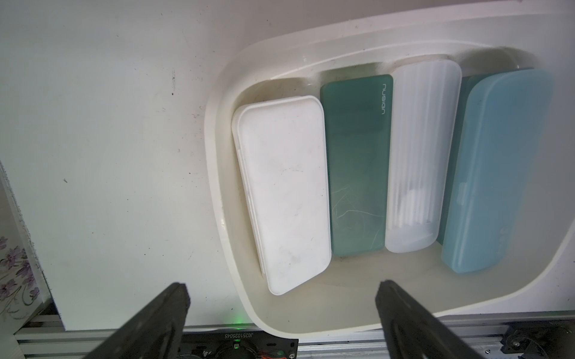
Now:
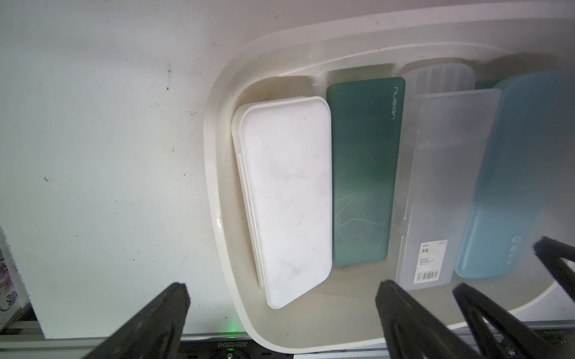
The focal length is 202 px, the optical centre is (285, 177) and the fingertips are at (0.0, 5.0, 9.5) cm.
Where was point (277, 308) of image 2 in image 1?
[279, 295]
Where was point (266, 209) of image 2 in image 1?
[264, 200]
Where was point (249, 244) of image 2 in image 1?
[251, 234]
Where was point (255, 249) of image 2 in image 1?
[256, 238]
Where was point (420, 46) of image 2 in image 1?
[403, 45]
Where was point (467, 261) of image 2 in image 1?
[462, 256]
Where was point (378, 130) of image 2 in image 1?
[369, 125]
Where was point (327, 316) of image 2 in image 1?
[328, 304]
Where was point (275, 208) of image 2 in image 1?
[273, 199]
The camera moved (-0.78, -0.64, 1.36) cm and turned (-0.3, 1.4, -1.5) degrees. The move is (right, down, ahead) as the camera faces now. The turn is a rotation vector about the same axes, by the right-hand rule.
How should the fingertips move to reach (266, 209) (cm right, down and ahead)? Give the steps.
Same point in image 1: (264, 200)
Lens distortion: small, but non-square pixels can throw off triangulation
Depth ~ 18.1 cm
Right of the camera ~ -1.7 cm
Down from the camera ~ 2.7 cm
From the fingertips = (right, down, depth) - fingertips = (-1.7, 2.7, 18.1) - (0.0, 5.0, 9.5) = (-1.7, -2.3, 8.6) cm
Between the fingers? no
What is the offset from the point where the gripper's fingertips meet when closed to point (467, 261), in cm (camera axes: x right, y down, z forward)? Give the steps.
Same point in image 1: (462, 256)
Lens distortion: small
Corrected for the turn = (462, 256) rotated by (0.3, -1.4, 1.5) degrees = (451, 258)
Disparity in x = 451 - 467 = -16 px
Pixels from centre = 451 - 285 = 166 px
Depth = (focal length * move right - pixels from centre * move ahead) / disparity = (202 * (-0.78) - 166 * 1.36) / (-16) = (-157.56 - 225.76) / (-16) = -383.32 / (-16) = 24.0 cm
Right of the camera ~ 21.8 cm
Down from the camera ~ 9.4 cm
From the fingertips = (right, down, depth) - fingertips = (21.8, 9.4, 24.0) - (0.0, 5.0, 9.5) = (21.8, 4.4, 14.5) cm
Between the fingers? no
